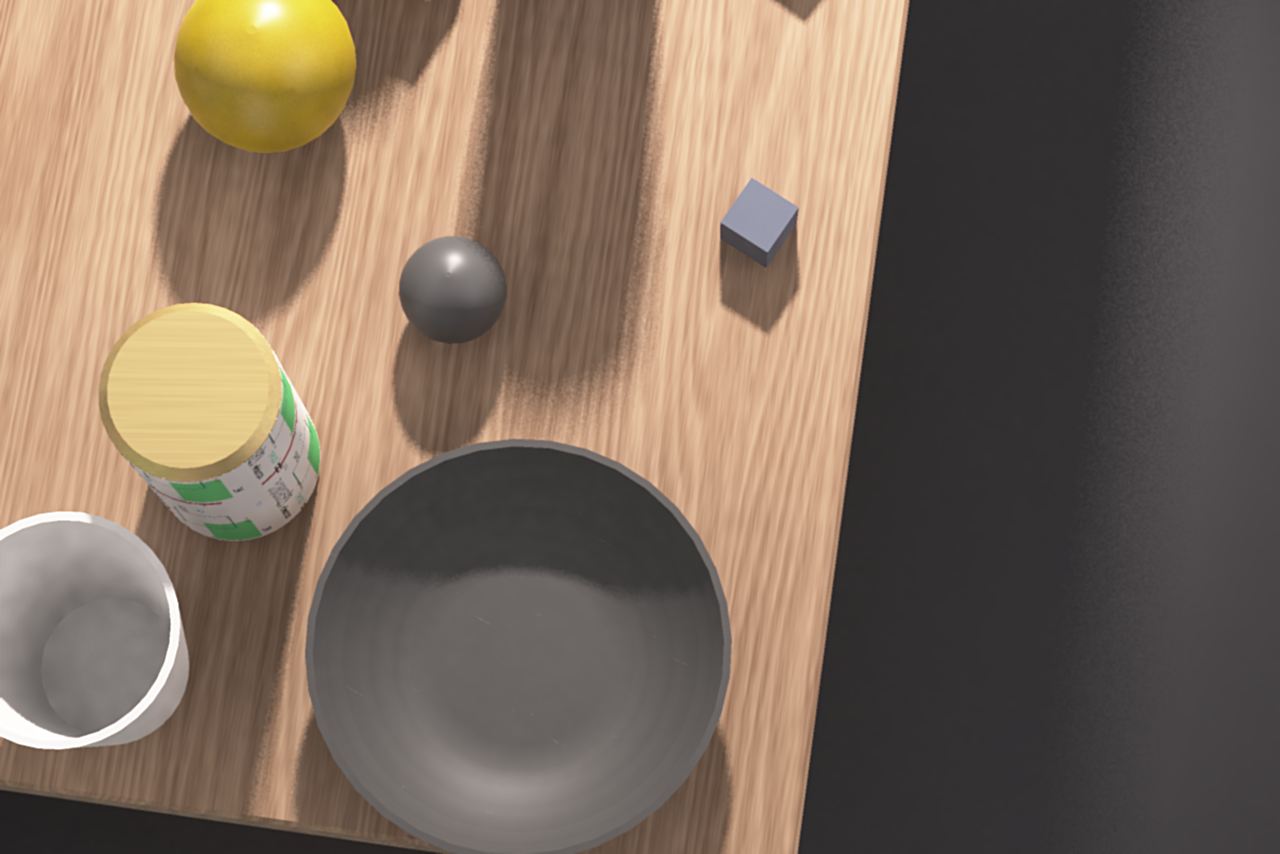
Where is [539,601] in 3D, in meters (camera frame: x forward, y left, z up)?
(1.145, 0.039, -0.068)

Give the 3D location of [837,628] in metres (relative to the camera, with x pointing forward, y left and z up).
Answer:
(2.046, -0.138, -0.141)

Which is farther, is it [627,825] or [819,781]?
[819,781]

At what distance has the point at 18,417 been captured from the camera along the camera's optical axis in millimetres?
1169

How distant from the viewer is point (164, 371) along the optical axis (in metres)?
1.05

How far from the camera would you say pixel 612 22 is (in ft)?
3.95

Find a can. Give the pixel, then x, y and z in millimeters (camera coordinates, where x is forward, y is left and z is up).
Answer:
(210,421), at (1042, 153, 2)

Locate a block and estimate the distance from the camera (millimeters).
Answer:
(758, 222), 1159 millimeters

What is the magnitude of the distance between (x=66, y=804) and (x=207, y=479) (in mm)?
1044

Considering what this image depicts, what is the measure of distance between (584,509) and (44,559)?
0.21 meters

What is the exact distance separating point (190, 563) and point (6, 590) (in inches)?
3.43

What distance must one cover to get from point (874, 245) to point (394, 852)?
3.119ft

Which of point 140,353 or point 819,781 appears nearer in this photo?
point 140,353

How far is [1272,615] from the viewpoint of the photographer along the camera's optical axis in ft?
6.70

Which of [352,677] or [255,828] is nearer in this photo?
[352,677]

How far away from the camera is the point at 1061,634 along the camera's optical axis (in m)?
2.04

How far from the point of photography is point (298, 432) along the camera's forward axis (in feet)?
3.59

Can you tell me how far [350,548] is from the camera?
112.3 centimetres

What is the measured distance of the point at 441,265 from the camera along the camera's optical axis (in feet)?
3.73
